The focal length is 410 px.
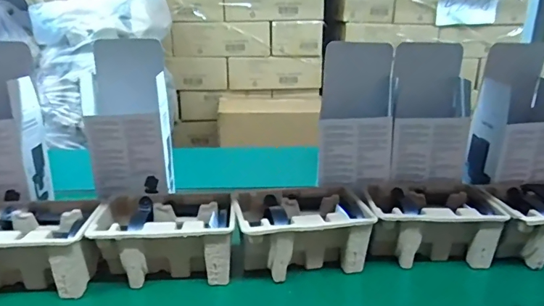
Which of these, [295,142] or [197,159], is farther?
[295,142]

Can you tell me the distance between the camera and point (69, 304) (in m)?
0.633

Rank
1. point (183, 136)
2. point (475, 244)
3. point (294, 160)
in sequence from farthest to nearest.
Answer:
point (183, 136) > point (294, 160) > point (475, 244)

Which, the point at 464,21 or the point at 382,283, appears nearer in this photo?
the point at 382,283

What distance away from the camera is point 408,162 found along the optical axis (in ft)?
2.743

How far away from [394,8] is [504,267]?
1.609 metres

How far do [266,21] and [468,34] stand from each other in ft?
3.350

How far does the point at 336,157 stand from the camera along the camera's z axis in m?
0.837

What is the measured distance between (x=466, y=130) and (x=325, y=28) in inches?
57.15

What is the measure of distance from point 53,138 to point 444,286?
62.15 inches

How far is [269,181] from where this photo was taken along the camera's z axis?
1345mm

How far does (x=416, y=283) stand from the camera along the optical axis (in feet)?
2.350

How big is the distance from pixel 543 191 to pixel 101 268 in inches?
32.17

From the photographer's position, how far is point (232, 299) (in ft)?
2.126

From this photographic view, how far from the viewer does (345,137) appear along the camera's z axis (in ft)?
2.677

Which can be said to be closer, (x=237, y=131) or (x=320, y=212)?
(x=320, y=212)

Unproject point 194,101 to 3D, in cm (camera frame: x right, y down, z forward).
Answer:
(-41.8, -27.8, 220.2)

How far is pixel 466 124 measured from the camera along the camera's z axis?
81.4cm

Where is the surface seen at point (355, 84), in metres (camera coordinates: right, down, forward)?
(0.182, -0.150, 0.899)

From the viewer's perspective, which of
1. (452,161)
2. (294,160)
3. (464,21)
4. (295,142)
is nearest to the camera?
(452,161)

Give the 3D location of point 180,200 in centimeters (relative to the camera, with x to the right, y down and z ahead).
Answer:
(-16.5, 8.6, 74.5)

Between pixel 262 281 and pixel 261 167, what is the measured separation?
727mm

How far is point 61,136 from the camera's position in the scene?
5.464ft
